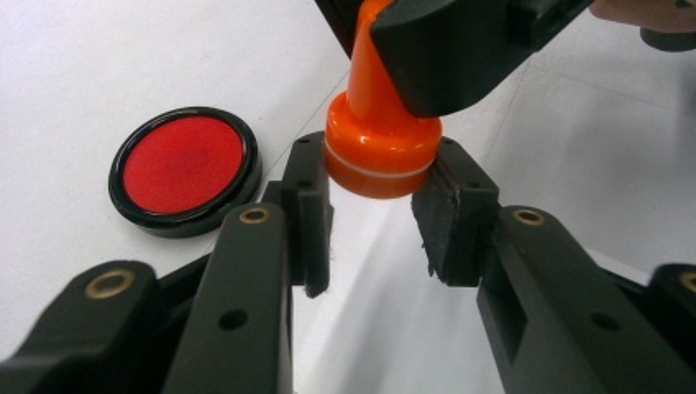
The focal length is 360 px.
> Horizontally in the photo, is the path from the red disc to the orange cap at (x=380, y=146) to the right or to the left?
right
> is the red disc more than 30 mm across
yes
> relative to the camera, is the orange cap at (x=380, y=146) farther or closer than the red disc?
closer
